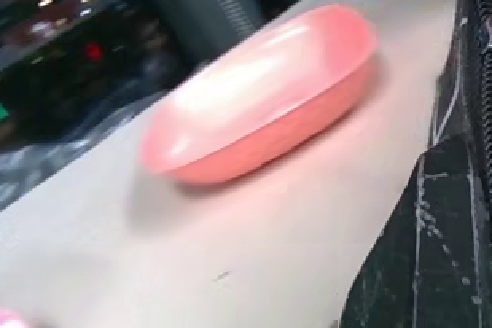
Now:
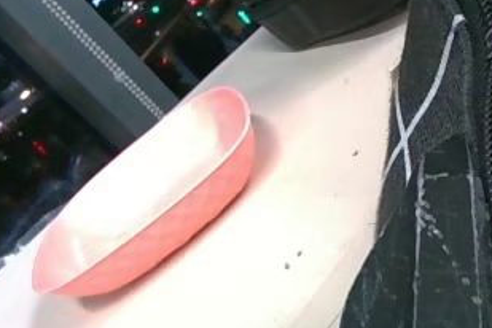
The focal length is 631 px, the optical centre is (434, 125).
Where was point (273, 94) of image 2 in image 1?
[384, 22]
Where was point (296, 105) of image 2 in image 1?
[406, 36]
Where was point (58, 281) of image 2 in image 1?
[166, 165]
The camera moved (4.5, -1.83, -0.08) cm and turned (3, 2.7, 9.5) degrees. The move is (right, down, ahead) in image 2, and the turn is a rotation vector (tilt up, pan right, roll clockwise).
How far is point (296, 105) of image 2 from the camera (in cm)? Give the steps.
In image 1: (406, 36)
Lens distortion: small
With the camera's turn undone = (406, 36) rotated by (-3, -2.7, -9.5) degrees = (365, 77)
Shift in x = 365 - 296 = 69 px
Pixels from centre = 365 - 434 = -69 px
Depth = (focal length × move right - pixels from centre × move ahead) / shift = (631 × 4.5 - (-69) × (-0.08)) / 69 = (2839.5 - 5.52) / 69 = 2833.98 / 69 = 41.1 cm
